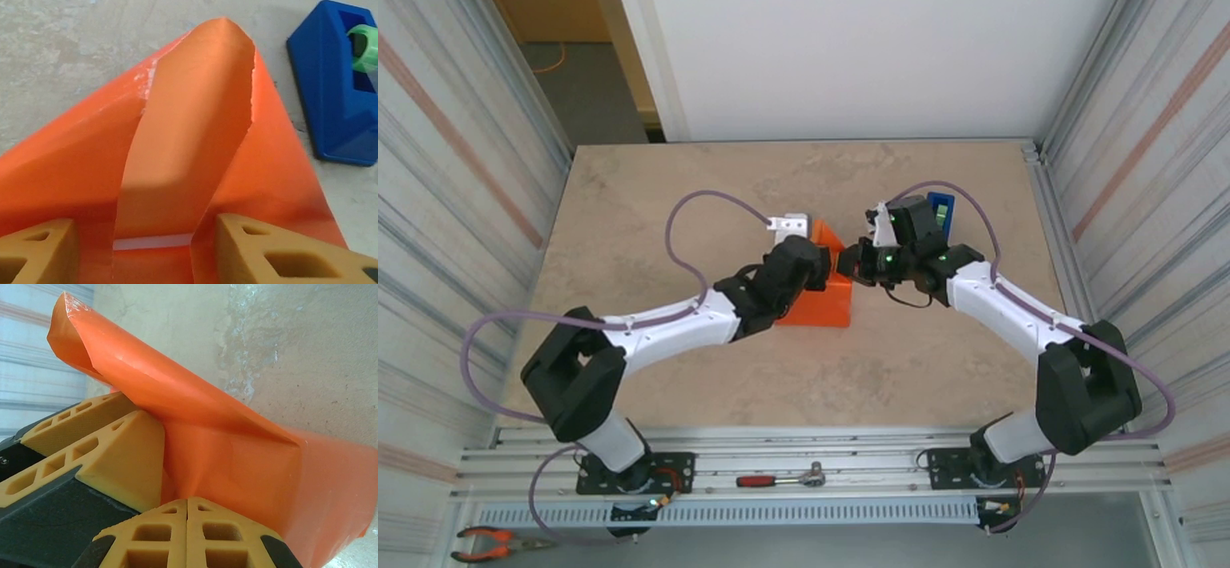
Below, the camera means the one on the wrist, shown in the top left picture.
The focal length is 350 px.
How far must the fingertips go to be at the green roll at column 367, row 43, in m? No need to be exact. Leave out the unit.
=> 0.31
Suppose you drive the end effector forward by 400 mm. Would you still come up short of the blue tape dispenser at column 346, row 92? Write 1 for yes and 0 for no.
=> 0
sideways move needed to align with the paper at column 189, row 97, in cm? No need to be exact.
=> right by 1
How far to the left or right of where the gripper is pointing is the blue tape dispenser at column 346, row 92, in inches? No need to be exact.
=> right by 7
